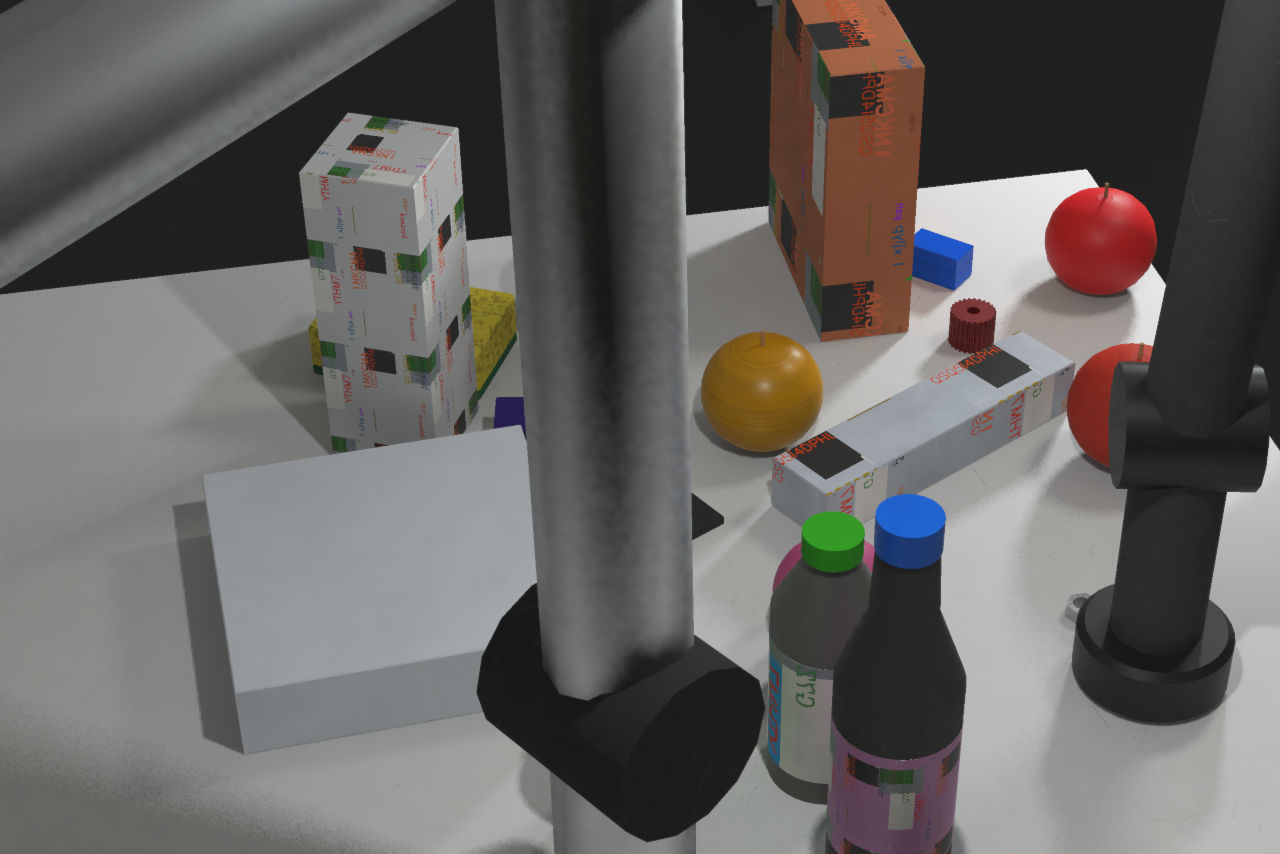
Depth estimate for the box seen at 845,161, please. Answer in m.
1.42 meters

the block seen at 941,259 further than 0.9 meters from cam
yes

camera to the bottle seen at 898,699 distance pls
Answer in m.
1.02 meters

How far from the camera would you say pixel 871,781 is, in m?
1.05 meters

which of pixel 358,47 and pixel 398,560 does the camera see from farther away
pixel 398,560

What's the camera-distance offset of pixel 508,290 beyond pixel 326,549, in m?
0.29 meters

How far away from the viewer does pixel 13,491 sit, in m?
1.39 meters

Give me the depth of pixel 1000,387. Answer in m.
1.40 meters

